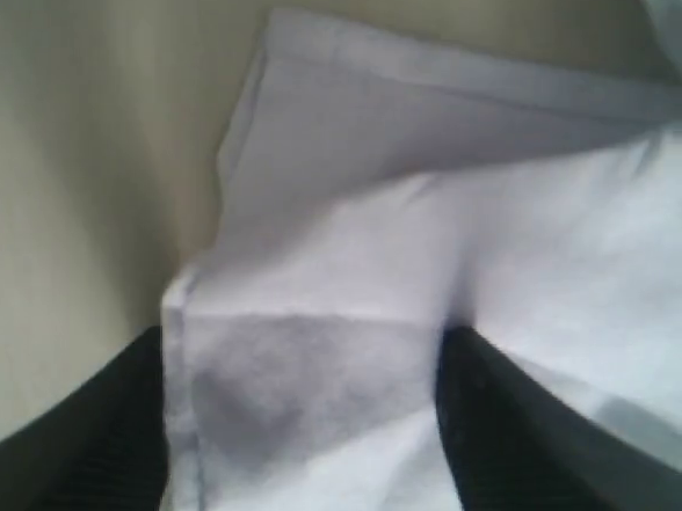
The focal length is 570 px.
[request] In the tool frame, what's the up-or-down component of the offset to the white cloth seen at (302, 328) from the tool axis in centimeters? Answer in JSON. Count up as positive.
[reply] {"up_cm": 0.8}
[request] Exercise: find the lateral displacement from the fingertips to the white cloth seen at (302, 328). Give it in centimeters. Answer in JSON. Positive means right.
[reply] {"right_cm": -0.1}
